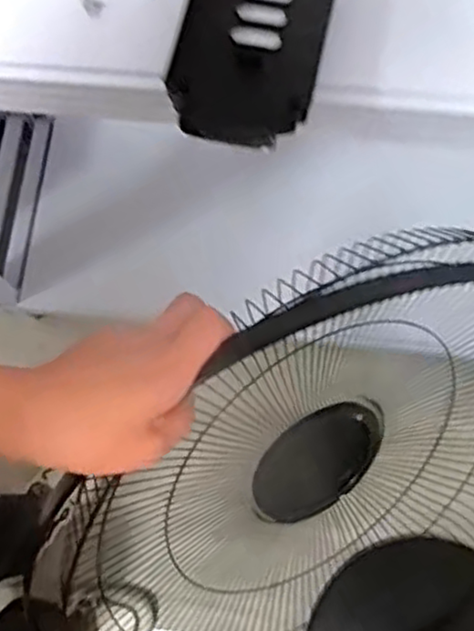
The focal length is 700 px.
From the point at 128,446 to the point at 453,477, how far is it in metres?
0.473

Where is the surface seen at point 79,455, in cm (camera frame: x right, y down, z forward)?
(-8.3, 7.1, 37.0)

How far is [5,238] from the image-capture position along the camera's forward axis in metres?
1.206

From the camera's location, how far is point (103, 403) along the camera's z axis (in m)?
0.374

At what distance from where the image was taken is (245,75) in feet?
1.447

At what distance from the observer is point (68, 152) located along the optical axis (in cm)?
122.0

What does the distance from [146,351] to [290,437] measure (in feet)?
0.794

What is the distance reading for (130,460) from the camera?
37.9cm

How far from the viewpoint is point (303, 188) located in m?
1.177

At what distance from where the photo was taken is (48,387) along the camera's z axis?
0.373 metres

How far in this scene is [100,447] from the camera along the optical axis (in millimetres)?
371

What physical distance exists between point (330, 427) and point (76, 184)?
2.583ft

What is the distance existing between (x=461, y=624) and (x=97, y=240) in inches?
33.67

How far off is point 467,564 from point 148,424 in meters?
1.036

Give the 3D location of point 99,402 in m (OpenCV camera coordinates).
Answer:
(-0.074, 0.044, 0.374)

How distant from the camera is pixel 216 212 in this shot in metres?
1.215

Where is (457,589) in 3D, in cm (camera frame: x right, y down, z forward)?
(35.4, 44.1, 123.6)
